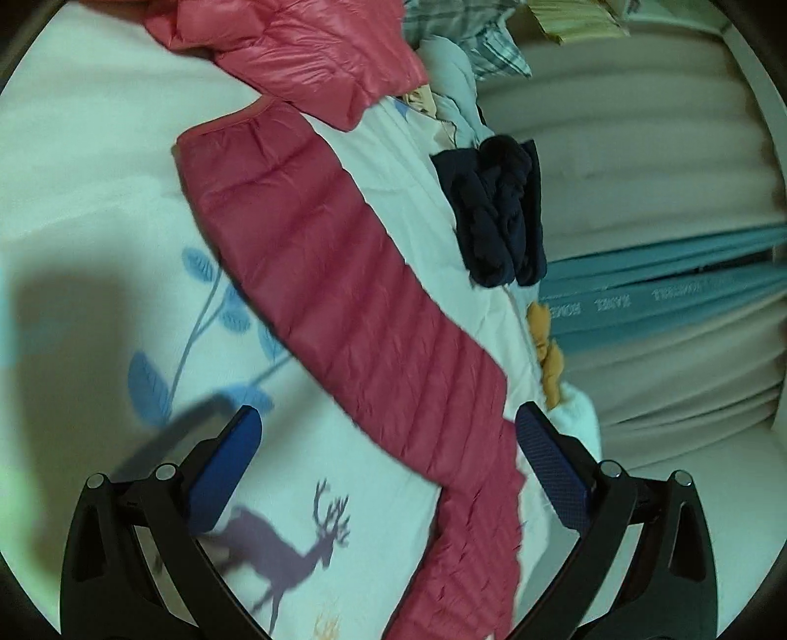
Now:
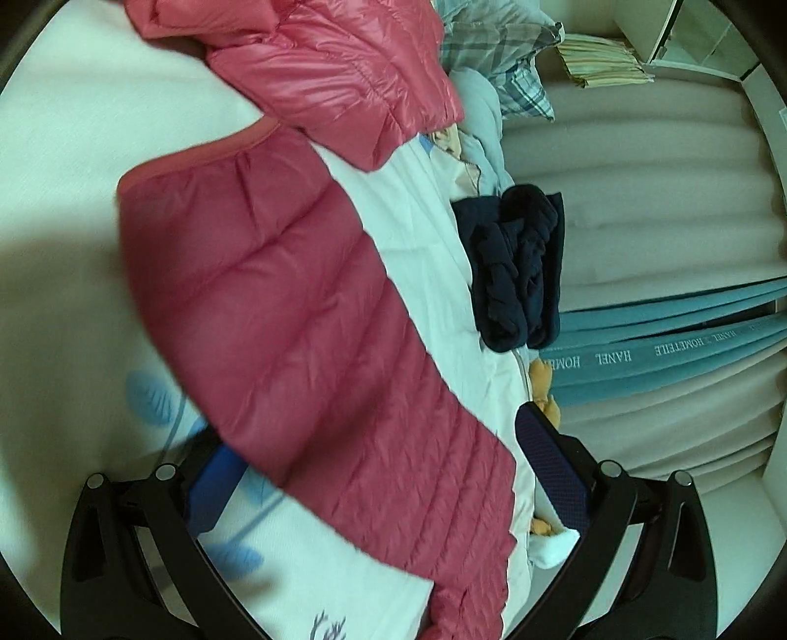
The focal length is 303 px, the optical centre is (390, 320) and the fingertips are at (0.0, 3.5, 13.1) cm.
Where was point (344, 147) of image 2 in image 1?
[324, 113]
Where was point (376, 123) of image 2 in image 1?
[346, 92]
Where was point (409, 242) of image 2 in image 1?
[388, 185]
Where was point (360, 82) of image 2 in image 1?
[329, 64]
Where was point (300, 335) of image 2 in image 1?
[298, 227]
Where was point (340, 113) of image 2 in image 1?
[317, 88]
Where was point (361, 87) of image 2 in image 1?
[331, 67]
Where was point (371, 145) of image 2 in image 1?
[345, 110]
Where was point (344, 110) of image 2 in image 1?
[320, 85]
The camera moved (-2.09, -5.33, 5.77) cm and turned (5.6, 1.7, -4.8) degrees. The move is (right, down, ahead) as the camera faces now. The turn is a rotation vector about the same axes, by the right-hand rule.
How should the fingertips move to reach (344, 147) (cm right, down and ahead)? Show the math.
Match in image 1: (324, 113)
Lens distortion: too large to triangulate
Estimated depth ≈ 20.6 cm
Right of the camera ≈ -3.5 cm
Down from the camera ≈ -13.3 cm
From the fingertips = (right, down, depth) − fingertips = (-3.5, -13.3, 20.6) − (0.0, 3.5, 13.1) = (-3.5, -16.8, 7.5) cm
Is that point where the fingertips would close? no
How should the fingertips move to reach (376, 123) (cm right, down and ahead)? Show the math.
Match in image 1: (346, 92)
Lens distortion: too large to triangulate
Estimated depth ≈ 20.3 cm
Right of the camera ≈ -1.1 cm
Down from the camera ≈ -15.6 cm
From the fingertips = (right, down, depth) − fingertips = (-1.1, -15.6, 20.3) − (0.0, 3.5, 13.1) = (-1.1, -19.1, 7.2) cm
Is that point where the fingertips would close? no
